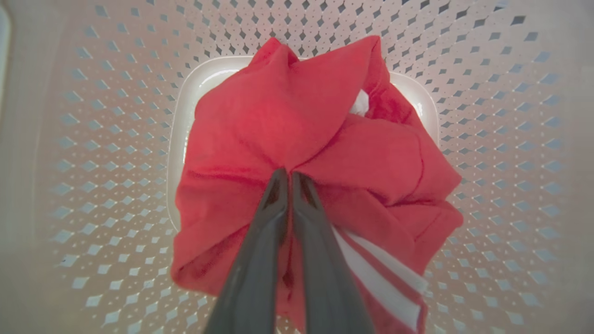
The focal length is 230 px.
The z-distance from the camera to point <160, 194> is 7.9 in.
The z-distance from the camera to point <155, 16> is 6.1 in.
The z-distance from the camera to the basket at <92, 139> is 5.5 in.
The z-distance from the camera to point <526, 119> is 5.5 in.
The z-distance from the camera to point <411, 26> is 6.2 in.
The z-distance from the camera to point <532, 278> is 4.9 in.
